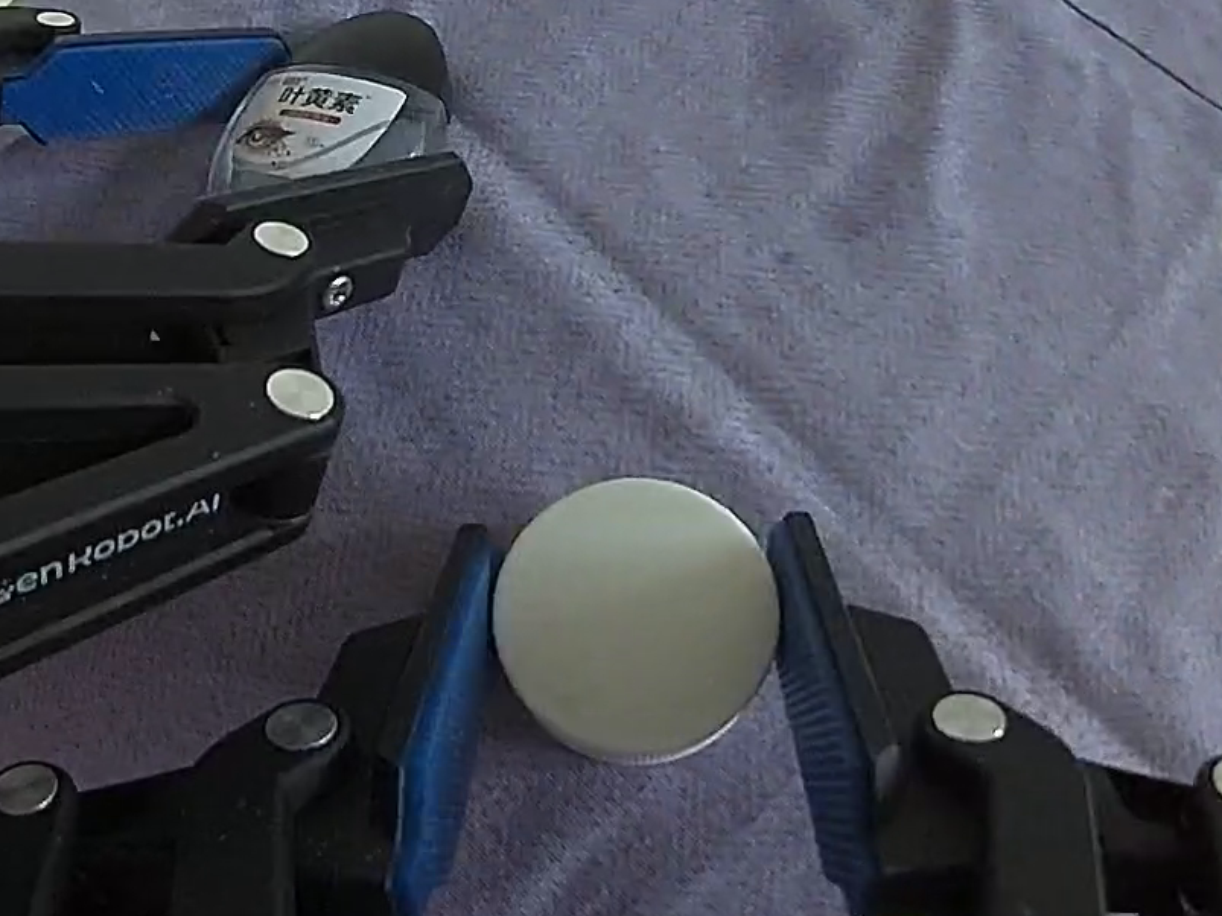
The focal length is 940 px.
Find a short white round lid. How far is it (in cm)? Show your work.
Pixel: (636, 594)
Opposite edges: (535, 718), (735, 518)
Apparent size = √((735 - 535)² + (718 - 518)²) = 283 px
True size ≈ 3.3 cm
Distance = focal length × true size / apparent size = 940 × 3.3 / 283 = 11.0 cm
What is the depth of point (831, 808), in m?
0.074
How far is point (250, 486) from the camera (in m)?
0.081
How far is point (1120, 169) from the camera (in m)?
0.150
